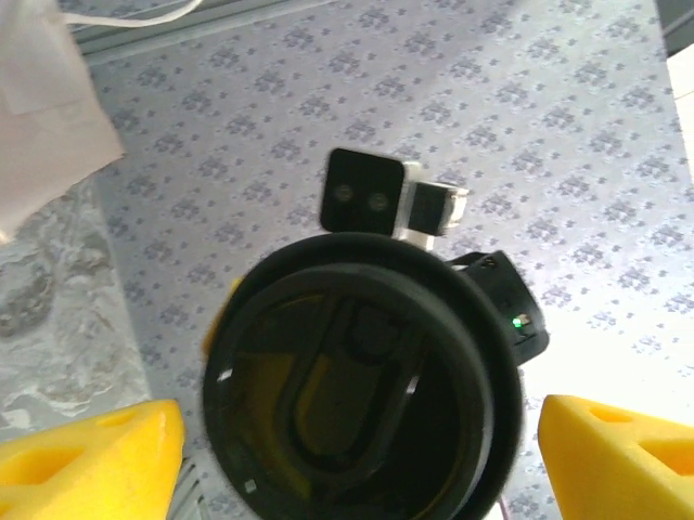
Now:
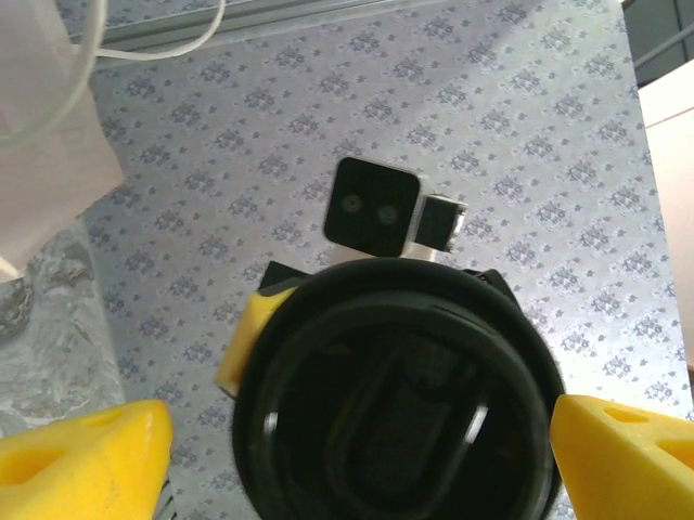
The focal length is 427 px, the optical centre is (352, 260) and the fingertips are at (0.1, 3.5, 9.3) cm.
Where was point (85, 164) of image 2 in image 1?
[83, 138]
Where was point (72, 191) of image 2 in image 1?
[70, 164]
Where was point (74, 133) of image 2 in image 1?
[71, 108]
